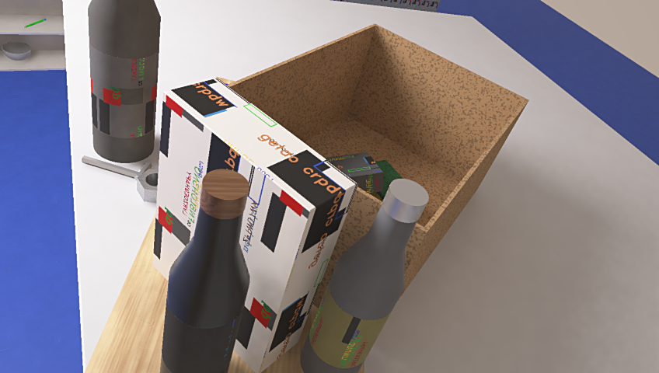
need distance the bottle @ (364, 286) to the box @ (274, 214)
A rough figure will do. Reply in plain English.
The bottle @ (364, 286) and the box @ (274, 214) are 9 centimetres apart.
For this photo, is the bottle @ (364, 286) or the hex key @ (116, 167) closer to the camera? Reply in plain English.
In this photo, of the bottle @ (364, 286) and the hex key @ (116, 167), the one closer to the camera is the bottle.
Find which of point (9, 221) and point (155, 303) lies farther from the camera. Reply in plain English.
Comparing point (9, 221) with point (155, 303), the object at greater depth is point (9, 221).
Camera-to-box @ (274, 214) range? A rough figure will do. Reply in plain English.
The box @ (274, 214) has a depth from the camera of 38 centimetres.
